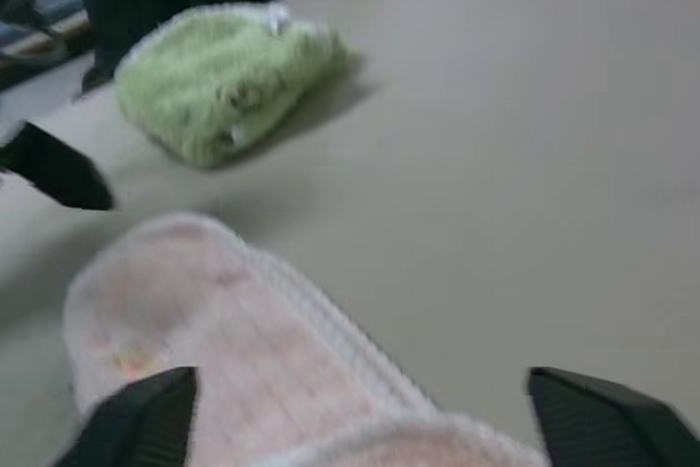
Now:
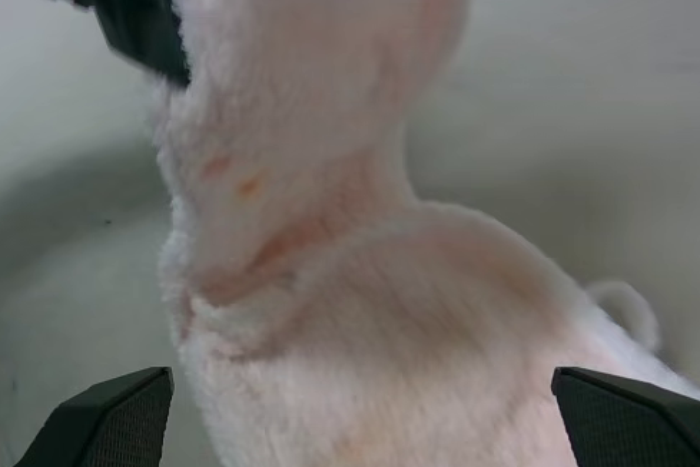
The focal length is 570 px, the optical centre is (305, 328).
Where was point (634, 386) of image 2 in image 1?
on the gripper
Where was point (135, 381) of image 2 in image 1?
on the gripper
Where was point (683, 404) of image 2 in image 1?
on the gripper
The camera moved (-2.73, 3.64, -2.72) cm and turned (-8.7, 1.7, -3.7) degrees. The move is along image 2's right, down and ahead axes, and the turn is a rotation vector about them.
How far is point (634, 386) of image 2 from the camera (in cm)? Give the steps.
In image 1: it moves with the camera, so can't triangulate
Depth ≈ 8.7 cm
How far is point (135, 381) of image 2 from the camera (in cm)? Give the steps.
In image 1: it moves with the camera, so can't triangulate
Depth ≈ 9.1 cm
